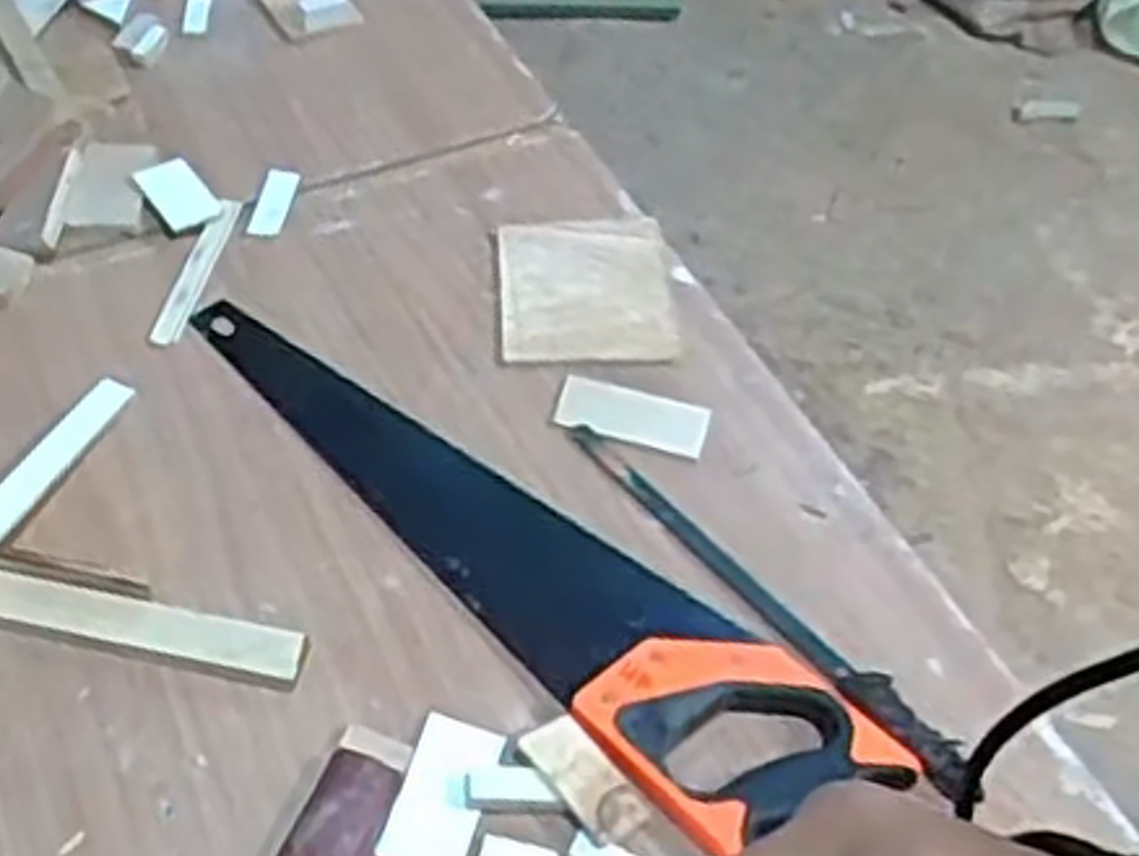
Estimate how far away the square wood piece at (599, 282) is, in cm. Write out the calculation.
Edges: (497, 290), (670, 290)
Real size ≈ 12.0 cm
Size in the image = 670 - 497 = 173 px
Focal length ≈ 1490 px
Distance from the camera = focal length × real size / size in the image = 1490 × 12.0 / 173 = 103.4 cm
